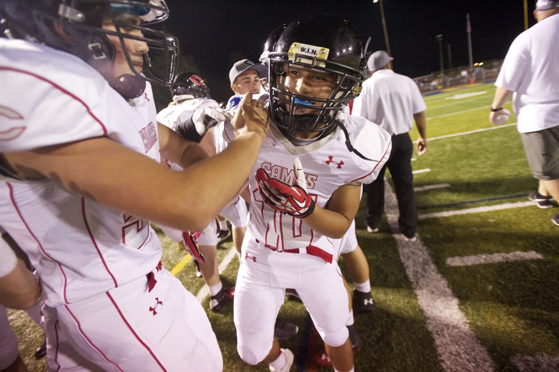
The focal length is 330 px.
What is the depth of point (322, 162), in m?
0.953
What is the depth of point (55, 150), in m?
0.512
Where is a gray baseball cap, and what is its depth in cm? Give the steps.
Location: (246, 67)
Edges: (229, 71), (267, 67)
Span in the image = √((267 − 229)² + (71 − 67)²) = 38 px
Actual span ≈ 23.4 cm
Depth = focal length × actual span / span in the image = 330 × 23.4 / 38 = 203.2 cm
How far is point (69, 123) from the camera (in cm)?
50.7
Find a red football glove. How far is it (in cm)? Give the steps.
Location: (286, 192)
Edges: (254, 175), (313, 209)
Span in the image = √((313 − 254)² + (209 − 175)²) = 68 px
Actual span ≈ 17.1 cm
Depth = focal length × actual span / span in the image = 330 × 17.1 / 68 = 83.0 cm
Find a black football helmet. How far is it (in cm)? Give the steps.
Location: (319, 56)
Edges: (291, 134), (333, 16)
Span in the image = √((333 − 291)² + (134 − 16)²) = 125 px
Actual span ≈ 34.2 cm
Depth = focal length × actual span / span in the image = 330 × 34.2 / 125 = 90.3 cm
